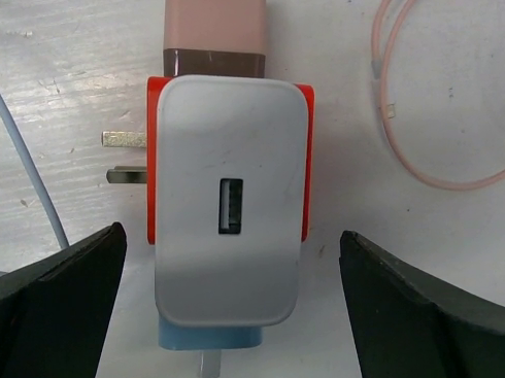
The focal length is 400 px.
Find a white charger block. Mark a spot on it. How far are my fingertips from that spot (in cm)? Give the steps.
Where the fingertips would meet: pixel (231, 238), depth ≈ 14.9 cm
White charger block: pixel (232, 133), depth ≈ 8.5 cm
Ahead = object depth − fingertip depth = 8.5 − 14.9 = -6.4 cm
Right of the fingertips ≈ 0.3 cm
Down from the fingertips ≈ -3.0 cm
Total distance = √(ahead² + right² + down²) = √((-6.4)² + 0.3² + (-3.0)²) = 7.1 cm
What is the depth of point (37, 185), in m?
0.191
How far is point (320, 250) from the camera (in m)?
0.214
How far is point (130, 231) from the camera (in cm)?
20.0
